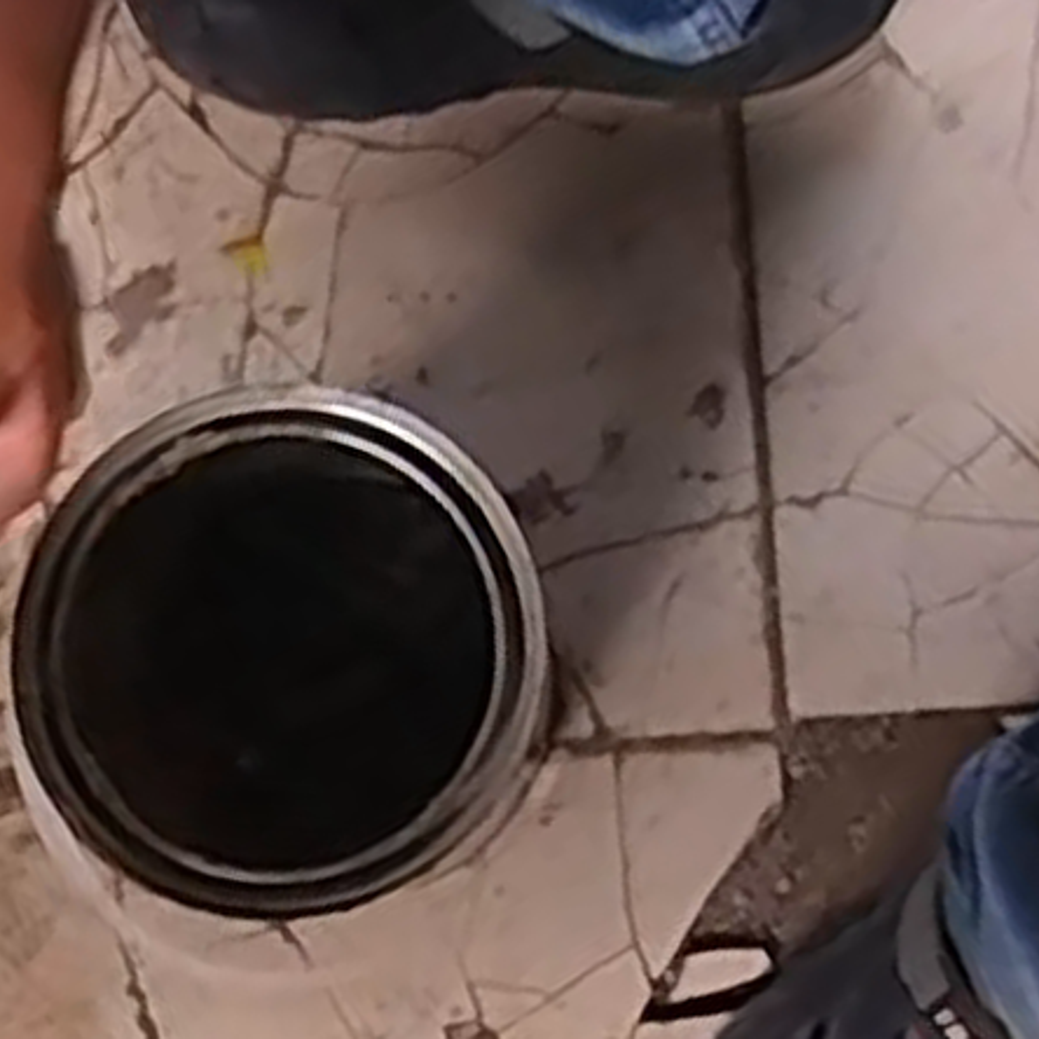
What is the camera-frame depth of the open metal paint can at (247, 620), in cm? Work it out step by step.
Opposite edges: (9, 651), (550, 651)
Actual span across the view ≈ 17.7 cm
Span in pixels = 550 - 9 = 541 px
Focal length ≈ 1830 px
Depth = focal length × actual span / span in pixels = 1830 × 17.7 / 541 = 59.9 cm
